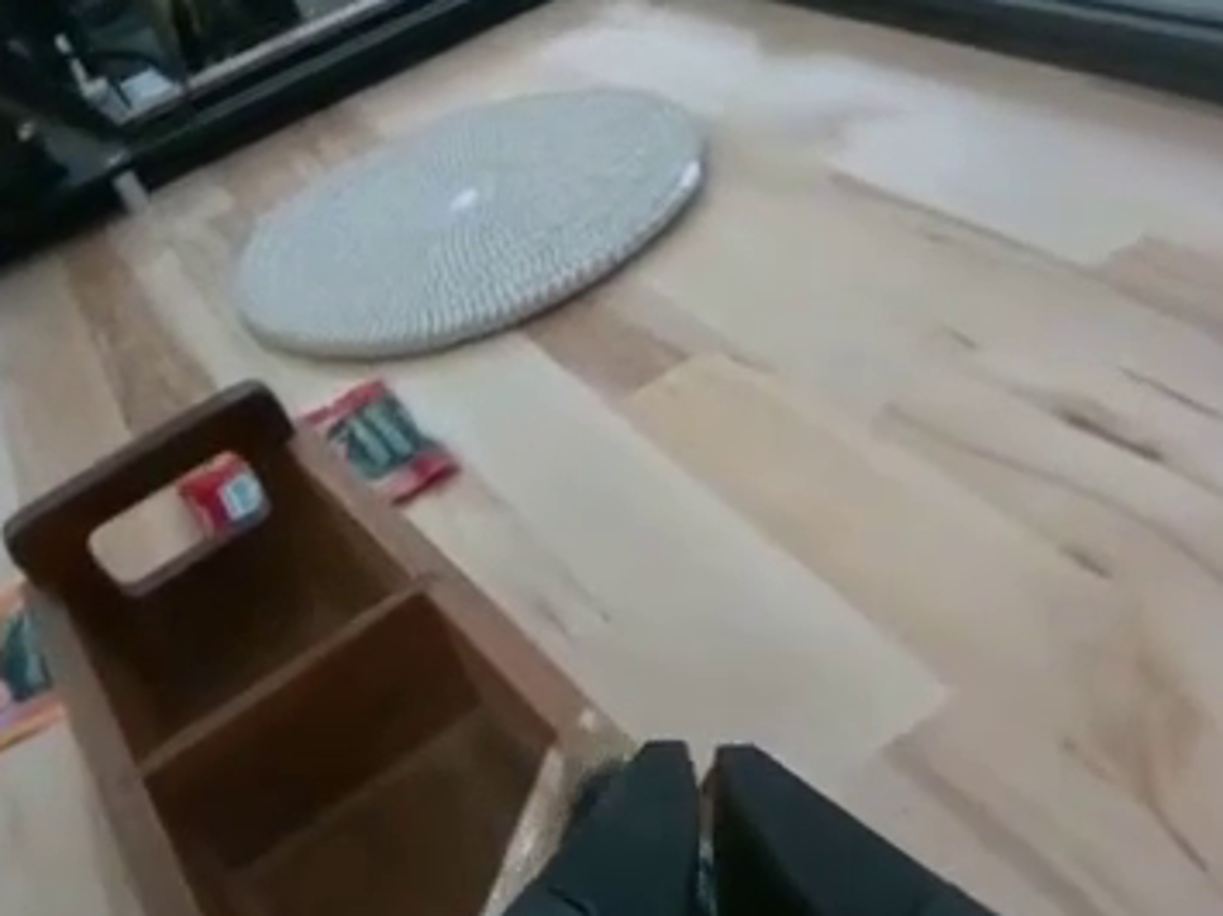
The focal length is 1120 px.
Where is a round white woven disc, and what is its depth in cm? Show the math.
Location: (477, 218)
Endpoints: (250, 324), (689, 125)
Size in pixels = sqrt((689 - 250)^2 + (324 - 125)^2) = 482 px
Actual size ≈ 18.8 cm
Distance from the camera = focal length * actual size / size in pixels = 1120 * 18.8 / 482 = 43.7 cm
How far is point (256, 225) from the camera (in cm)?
50.9
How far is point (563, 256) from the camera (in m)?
0.39
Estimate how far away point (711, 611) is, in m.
0.26
